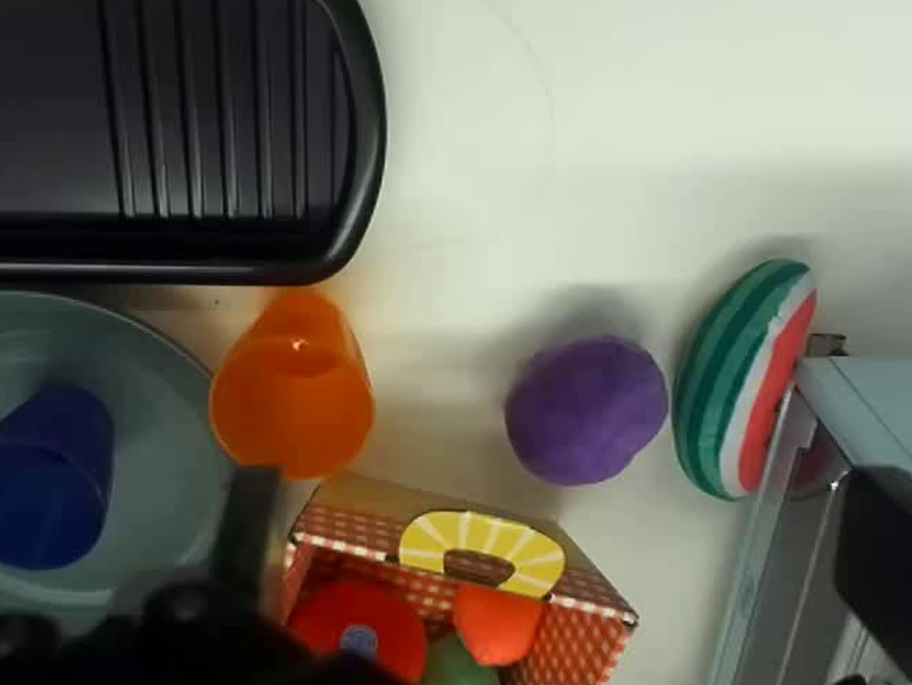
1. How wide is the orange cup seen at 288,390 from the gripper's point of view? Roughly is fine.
3 in.
